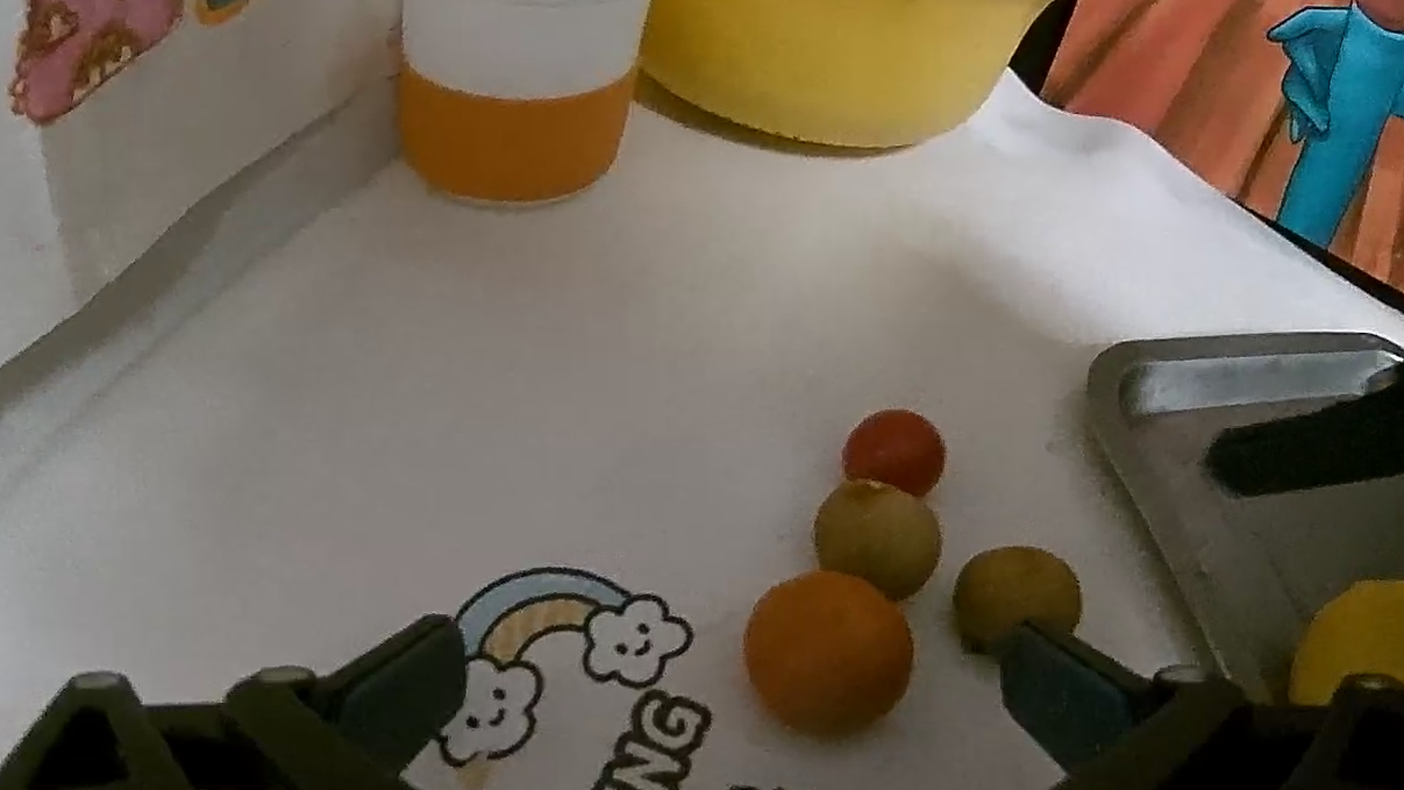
Which direction, right or left, would a robot push the orange at (826, 646) to get it to the metal tray at (1252, 562)?
Options: left | right
right

In this wrist-camera image, is the metal tray at (1252, 562) closer to the camera than the lemon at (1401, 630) or farther from it?
Options: closer | farther
farther

Where the small red tomato at (890, 446) is the reference, is the lemon right or left of it in the photo?
Options: left | right
right

Which way, up or down in the image, would the small red tomato at (890, 446) have to slide to end up at the orange at (826, 646)?
Options: up | down
down

Is a finger opening of 1.9 centimetres too small for the orange at (826, 646)?
Options: No | Yes
Yes

Compared to the small red tomato at (890, 446), is the lemon down or up on screen?
Options: down | up
down

